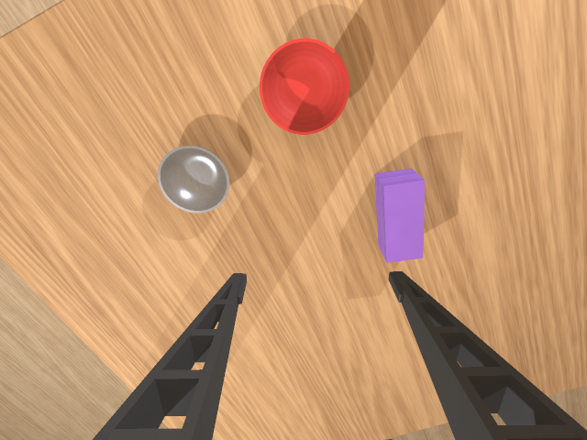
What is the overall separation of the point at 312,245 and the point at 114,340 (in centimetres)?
35.6

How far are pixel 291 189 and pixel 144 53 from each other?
218mm

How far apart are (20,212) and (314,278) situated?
39.7 centimetres

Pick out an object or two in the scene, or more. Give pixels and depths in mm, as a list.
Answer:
- block [400, 214]: 393 mm
- bowl [304, 86]: 367 mm

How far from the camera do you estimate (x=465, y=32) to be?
1.146 feet

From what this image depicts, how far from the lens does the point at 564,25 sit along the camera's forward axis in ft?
1.14

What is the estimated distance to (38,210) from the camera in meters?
0.43

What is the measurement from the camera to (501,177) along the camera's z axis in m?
0.42

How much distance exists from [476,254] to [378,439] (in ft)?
1.43

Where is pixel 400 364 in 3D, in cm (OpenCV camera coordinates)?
(18.0, 24.4, 56.5)

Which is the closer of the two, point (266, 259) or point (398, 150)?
point (398, 150)

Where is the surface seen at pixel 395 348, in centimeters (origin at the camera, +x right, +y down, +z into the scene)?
(16.8, 21.1, 54.9)

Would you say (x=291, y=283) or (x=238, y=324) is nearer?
(x=291, y=283)

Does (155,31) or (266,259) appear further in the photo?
(266,259)

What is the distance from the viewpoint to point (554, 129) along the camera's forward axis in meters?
0.40

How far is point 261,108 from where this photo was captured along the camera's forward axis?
38.0cm

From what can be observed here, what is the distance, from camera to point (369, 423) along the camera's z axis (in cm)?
63.4

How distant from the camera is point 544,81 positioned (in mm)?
371
